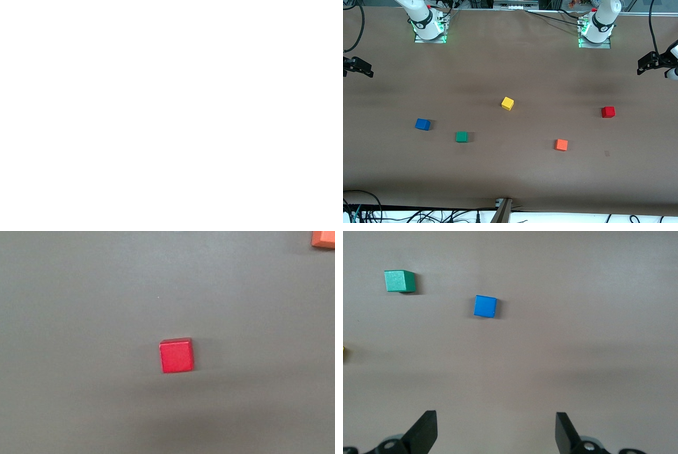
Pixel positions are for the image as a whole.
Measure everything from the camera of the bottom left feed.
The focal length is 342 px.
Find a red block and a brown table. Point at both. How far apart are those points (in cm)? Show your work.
Red block: pixel (177, 356), depth ≈ 54.3 cm
Brown table: pixel (33, 313), depth ≈ 57.5 cm
Offset in the image plane ≈ 25.8 cm
Depth offset = 57.5 - 54.3 = 3.2 cm
Total distance = √(offset in the image plane² + depth offset²) = √(25.8² + 3.2²) = 26.0 cm
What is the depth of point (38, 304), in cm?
57.2
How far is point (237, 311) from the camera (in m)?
0.579
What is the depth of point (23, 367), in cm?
58.9
